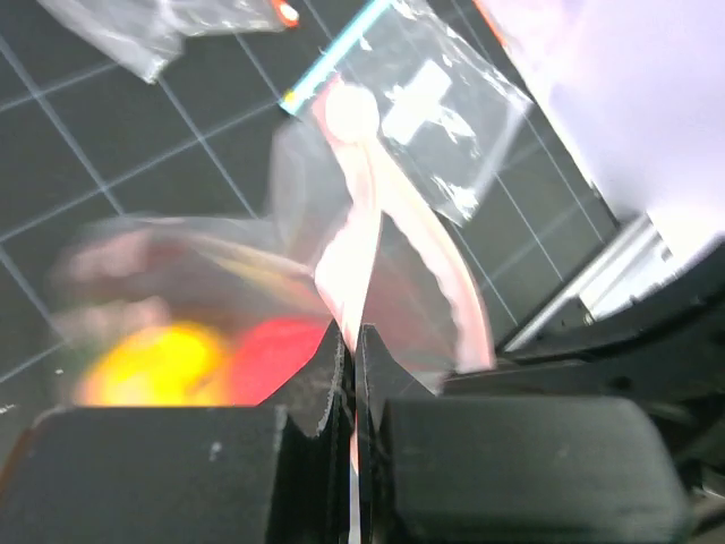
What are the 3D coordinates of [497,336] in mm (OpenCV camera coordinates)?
(173, 79, 572)

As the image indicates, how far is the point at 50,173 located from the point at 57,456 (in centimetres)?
49.0

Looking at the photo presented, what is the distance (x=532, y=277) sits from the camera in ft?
1.986

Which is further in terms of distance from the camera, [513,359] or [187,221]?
[187,221]

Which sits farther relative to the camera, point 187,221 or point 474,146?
point 474,146

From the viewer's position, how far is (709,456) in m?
0.124

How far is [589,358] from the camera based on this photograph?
16.2 centimetres

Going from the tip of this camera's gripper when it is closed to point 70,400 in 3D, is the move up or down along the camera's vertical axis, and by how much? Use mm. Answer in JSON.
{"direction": "down", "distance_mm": 97}

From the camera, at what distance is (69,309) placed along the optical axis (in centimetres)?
41.0

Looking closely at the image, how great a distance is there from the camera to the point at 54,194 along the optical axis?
41.9cm

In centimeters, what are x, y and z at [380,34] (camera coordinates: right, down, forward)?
(2.1, -30.4, 56.1)

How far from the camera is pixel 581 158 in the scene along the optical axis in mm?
671

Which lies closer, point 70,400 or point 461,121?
point 70,400

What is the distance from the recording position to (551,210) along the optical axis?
634 mm

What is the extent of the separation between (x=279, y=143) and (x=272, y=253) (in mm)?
127

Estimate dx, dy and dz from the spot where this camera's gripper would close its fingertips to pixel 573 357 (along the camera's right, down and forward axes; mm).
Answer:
(82, 13, 16)

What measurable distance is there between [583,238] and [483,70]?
281 mm

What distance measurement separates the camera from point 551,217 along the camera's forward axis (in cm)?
63.2

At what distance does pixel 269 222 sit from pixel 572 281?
0.427 m

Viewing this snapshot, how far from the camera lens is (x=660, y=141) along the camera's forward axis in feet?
2.013

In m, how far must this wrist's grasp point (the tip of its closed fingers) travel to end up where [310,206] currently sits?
0.377

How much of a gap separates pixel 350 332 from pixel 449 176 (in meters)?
0.483

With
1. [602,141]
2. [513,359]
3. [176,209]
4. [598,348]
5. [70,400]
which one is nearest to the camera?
[598,348]

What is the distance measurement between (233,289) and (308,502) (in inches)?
16.99

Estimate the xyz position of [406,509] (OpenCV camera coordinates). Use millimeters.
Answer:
(3, 16, 30)

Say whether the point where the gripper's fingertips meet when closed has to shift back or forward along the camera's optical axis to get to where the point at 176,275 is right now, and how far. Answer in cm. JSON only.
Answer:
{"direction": "forward", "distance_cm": 29.6}

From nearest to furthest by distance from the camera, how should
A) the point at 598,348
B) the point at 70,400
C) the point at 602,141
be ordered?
1. the point at 598,348
2. the point at 70,400
3. the point at 602,141
